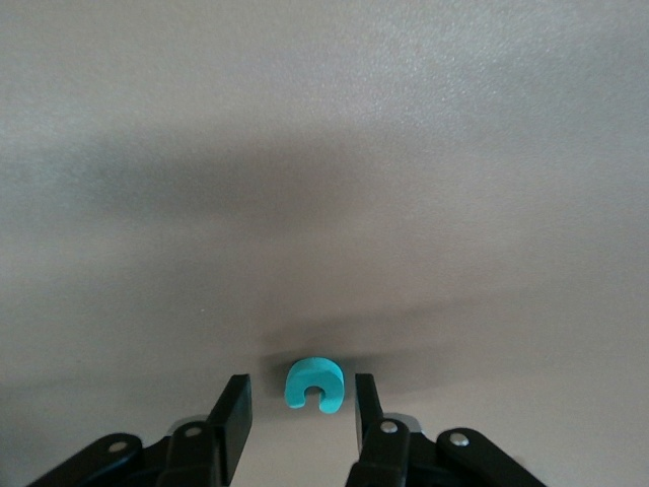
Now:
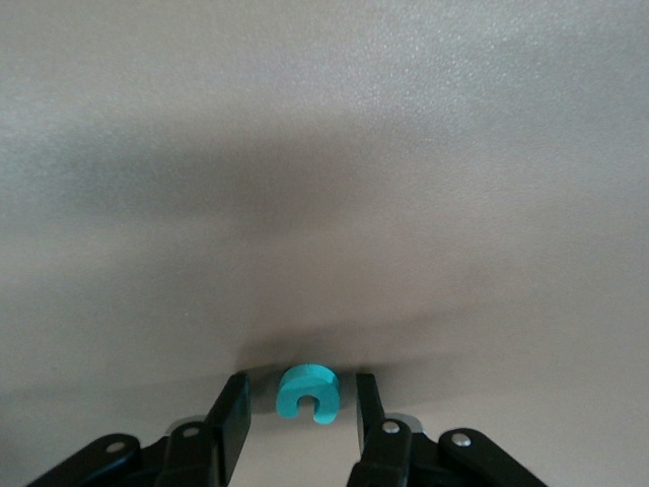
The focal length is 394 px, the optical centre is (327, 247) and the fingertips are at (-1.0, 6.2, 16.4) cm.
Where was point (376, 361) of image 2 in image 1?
[379, 353]
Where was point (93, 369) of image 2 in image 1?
[115, 361]
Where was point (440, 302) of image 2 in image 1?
[437, 299]
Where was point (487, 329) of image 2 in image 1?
[481, 324]
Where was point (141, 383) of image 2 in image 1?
[158, 373]
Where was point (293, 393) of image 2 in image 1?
[300, 384]
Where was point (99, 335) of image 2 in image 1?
[122, 329]
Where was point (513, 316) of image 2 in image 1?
[505, 312]
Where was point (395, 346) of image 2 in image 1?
[396, 339]
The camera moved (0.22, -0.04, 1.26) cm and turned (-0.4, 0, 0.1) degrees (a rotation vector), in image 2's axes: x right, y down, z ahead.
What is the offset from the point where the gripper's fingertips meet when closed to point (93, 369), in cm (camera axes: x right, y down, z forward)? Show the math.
Same point in image 1: (115, 361)
Lens distortion: small
With the camera's turn undone = (115, 361) rotated by (0.4, 0, -0.1) degrees = (116, 358)
Parallax in x = 116 − 93 = 23 px
Pixels from centre = 116 − 327 = -211 px
Depth = (focal length × move right − pixels from centre × move ahead) / parallax = (394 × 0.22 − (-211) × 1.26) / 23 = (86.68 − (-265.86)) / 23 = 352.54 / 23 = 15.3 cm
Right of the camera = (x − centre x) × depth / focal length = (93 − 327) × 15.3 / 394 = -9.1 cm
Down from the camera = (y − centre y) × depth / focal length = (369 − 247) × 15.3 / 394 = 4.7 cm
From the fingertips = (right, down, depth) − fingertips = (-9.1, 4.7, 15.3) − (-1.0, 6.2, 16.4) = (-8.1, -1.5, -1.1) cm
Between the fingers? no
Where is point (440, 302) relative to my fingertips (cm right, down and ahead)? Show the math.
Same point in image 1: (437, 299)
Lens distortion: small
With the camera's turn undone = (437, 299) rotated by (0.4, 0, -0.1) degrees = (437, 296)
Parallax in y = 296 − 302 = -6 px, too small to triangulate
Depth ≈ 14.8 cm
Right of the camera = (x − centre x) × depth / focal length = (440 − 327) × 14.8 / 394 = 4.2 cm
Down from the camera = (y − centre y) × depth / focal length = (302 − 247) × 14.8 / 394 = 2.1 cm
From the fingertips = (right, down, depth) − fingertips = (4.2, 2.1, 14.8) − (-1.0, 6.2, 16.4) = (5.2, -4.1, -1.6) cm
Between the fingers? no
